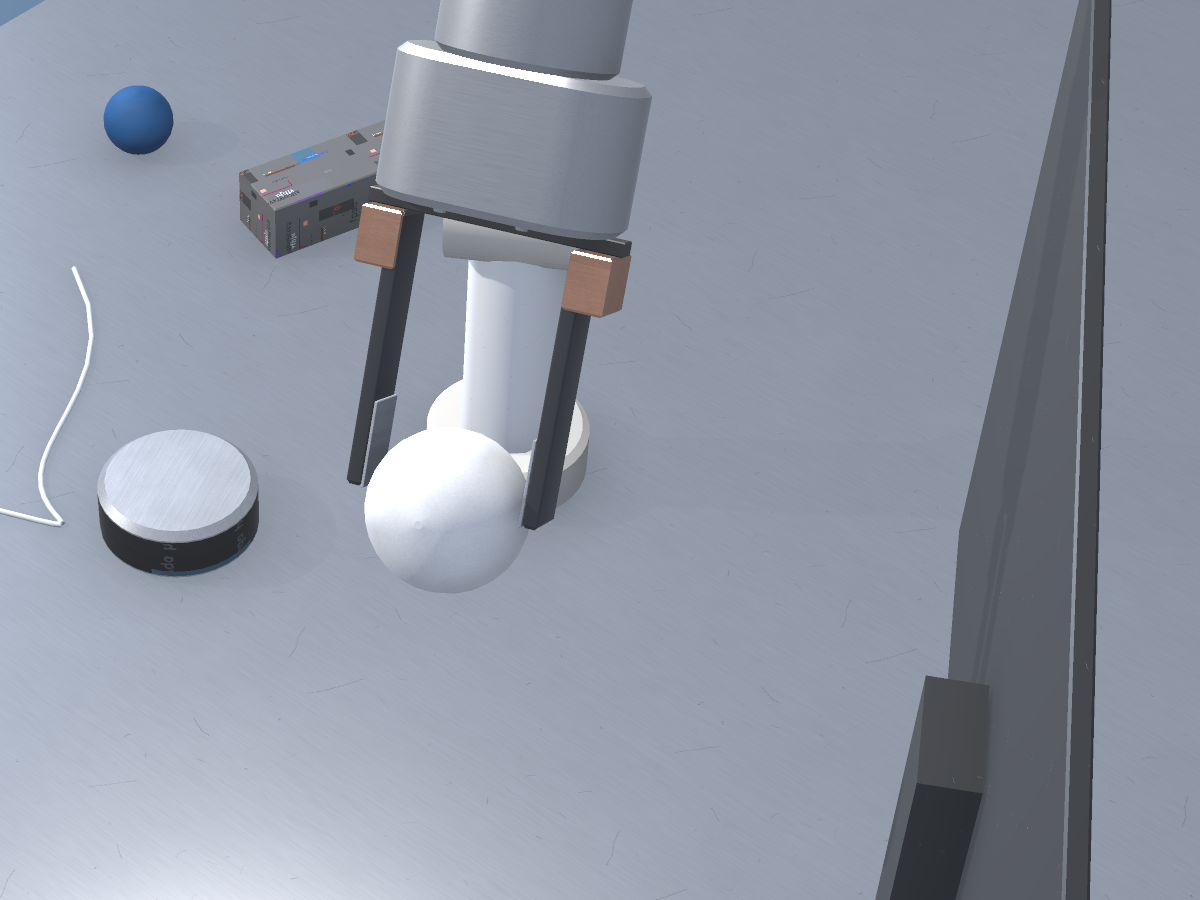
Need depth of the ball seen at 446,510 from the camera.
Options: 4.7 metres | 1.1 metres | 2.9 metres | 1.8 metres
1.1 metres
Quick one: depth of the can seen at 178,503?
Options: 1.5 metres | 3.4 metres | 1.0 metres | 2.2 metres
1.5 metres
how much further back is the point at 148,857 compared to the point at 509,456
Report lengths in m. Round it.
0.2 metres
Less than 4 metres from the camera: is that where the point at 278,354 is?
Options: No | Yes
Yes
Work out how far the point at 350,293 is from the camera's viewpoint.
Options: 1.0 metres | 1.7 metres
1.7 metres
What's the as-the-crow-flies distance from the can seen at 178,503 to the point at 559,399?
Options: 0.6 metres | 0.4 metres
0.4 metres
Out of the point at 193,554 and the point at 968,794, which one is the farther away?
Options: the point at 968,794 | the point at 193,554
the point at 193,554
